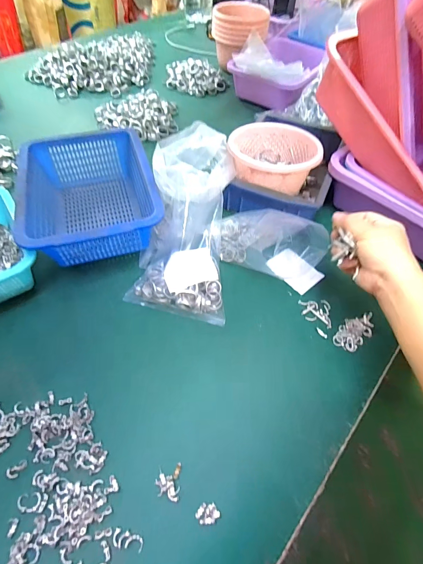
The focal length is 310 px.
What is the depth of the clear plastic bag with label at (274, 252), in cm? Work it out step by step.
Edge pixels: (220, 232), (323, 277)
True size ≈ 17.2 cm
Apparent size = sqrt((323 - 220)^2 + (277 - 232)^2) = 112 px
Distance = focal length * true size / apparent size = 310 * 17.2 / 112 = 47.6 cm
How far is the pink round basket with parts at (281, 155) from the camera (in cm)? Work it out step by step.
Edge pixels: (228, 150), (323, 150)
True size ≈ 16.2 cm
Apparent size = 323 - 228 = 95 px
Distance = focal length * true size / apparent size = 310 * 16.2 / 95 = 52.9 cm
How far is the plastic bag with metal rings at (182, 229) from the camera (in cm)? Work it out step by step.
Edge pixels: (208, 126), (170, 312)
True size ≈ 27.6 cm
Apparent size = sqrt((208 - 170)^2 + (312 - 126)^2) = 190 px
Distance = focal length * true size / apparent size = 310 * 27.6 / 190 = 45.0 cm
